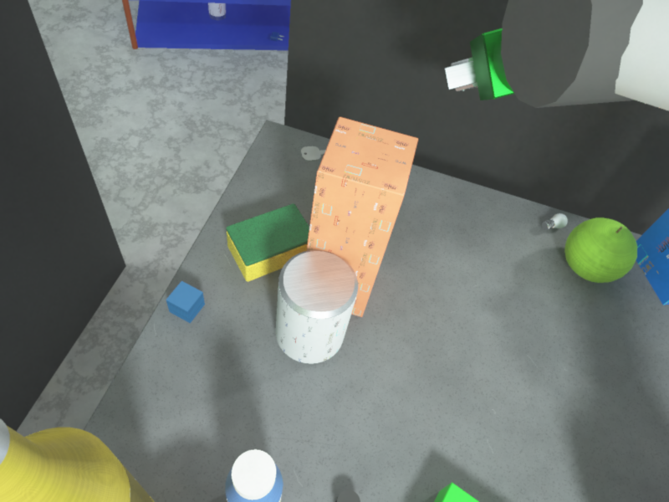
Q: Give the depth of the block at (186, 302) relative to the camera. (Unit: cm) Digits only.
A: 55.2
Q: How much more distant from the viewpoint is point (333, 227) than point (267, 473)? (Unit: cm) Digits only.
A: 11.8
Q: Does the camera see point (344, 472) from a shorter distance than the key at (311, 153)? Reply YES or NO.
A: YES
Q: What distance is the box at (360, 197) from the camera at? (Unit: cm) Digits only.
A: 44.2
Q: Could you estimate how far the can at (314, 305) is from the camera? (Unit: cm) Digits only.
A: 47.3
Q: What's the distance to point (264, 325) from the camera position? (Unit: cm) Digits only.
A: 57.7
Q: is point (370, 268) closer than 100cm to the camera
Reply YES or NO.
A: YES
